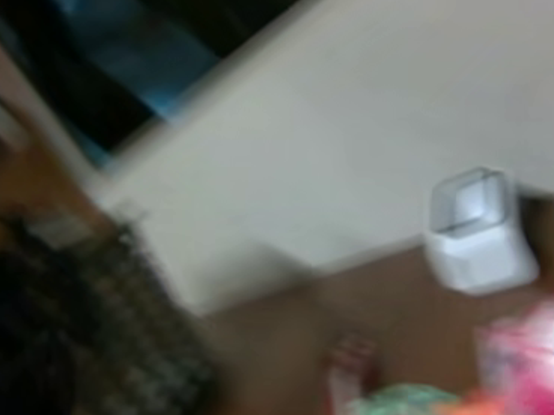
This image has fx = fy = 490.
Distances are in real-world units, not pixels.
Query: Report the point-to-point distance between the spot at pixel [428, 197] and the spot at pixel [461, 292]. Reply in plain English.
Result: The distance of the spot at pixel [428, 197] from the spot at pixel [461, 292] is about 14.8cm.
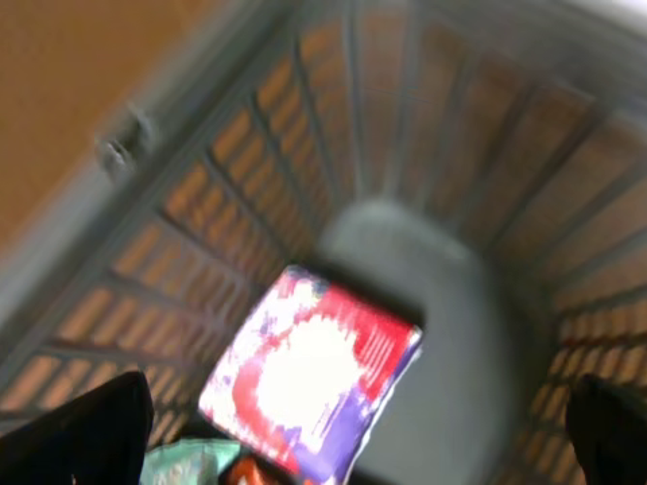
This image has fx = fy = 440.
Query: Report the point-to-point distance between the spot at pixel [494, 305] and the spot at pixel [188, 383]. Reply in plain English.
Result: The distance of the spot at pixel [494, 305] from the spot at pixel [188, 383] is about 26.3cm.
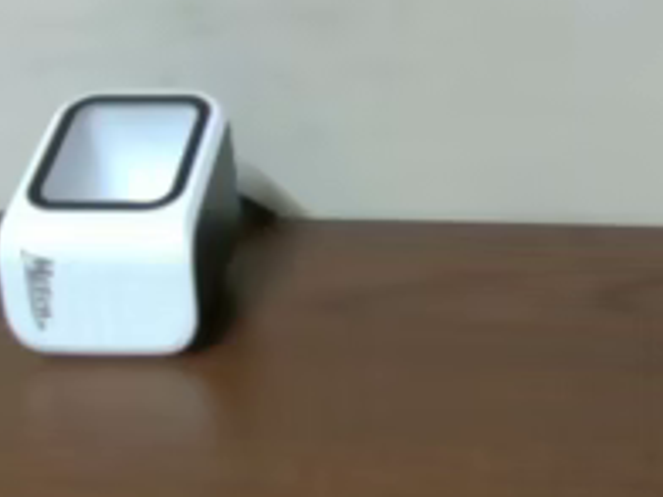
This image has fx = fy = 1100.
Query: Report the point-to-point distance between the spot at pixel [1, 353] and the spot at pixel [468, 89]. Reply in plain English.
Result: The distance of the spot at pixel [1, 353] from the spot at pixel [468, 89] is about 26.2cm.
